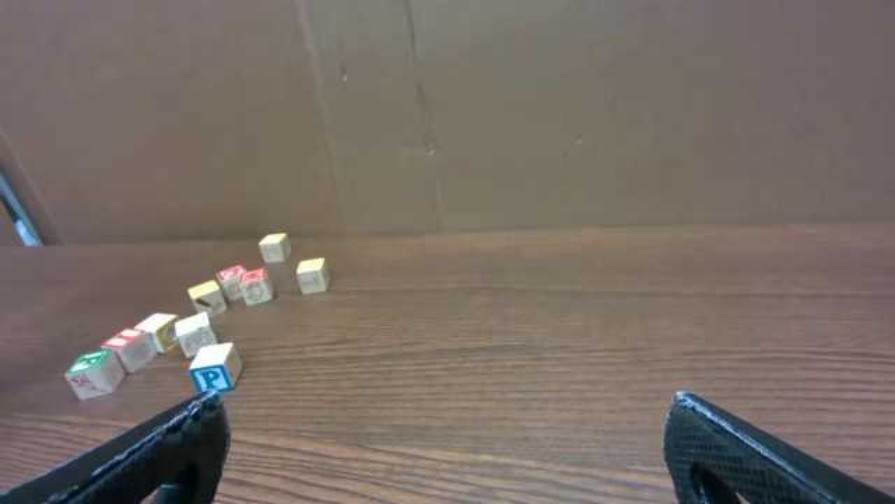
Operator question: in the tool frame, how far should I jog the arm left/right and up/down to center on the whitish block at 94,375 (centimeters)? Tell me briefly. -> Move 31.6 cm left and 20.0 cm down.
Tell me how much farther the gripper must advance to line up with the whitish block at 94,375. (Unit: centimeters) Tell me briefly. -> Estimated 24.7 cm.
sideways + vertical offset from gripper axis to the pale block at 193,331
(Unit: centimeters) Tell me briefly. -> Move 24.6 cm left and 18.3 cm down.
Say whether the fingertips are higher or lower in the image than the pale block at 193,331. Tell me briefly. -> The fingertips are lower in the image.
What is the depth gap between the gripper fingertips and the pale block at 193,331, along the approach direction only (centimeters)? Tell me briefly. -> Roughly 29.4 cm.
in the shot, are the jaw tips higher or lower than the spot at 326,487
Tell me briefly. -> The jaw tips are higher in the shot.
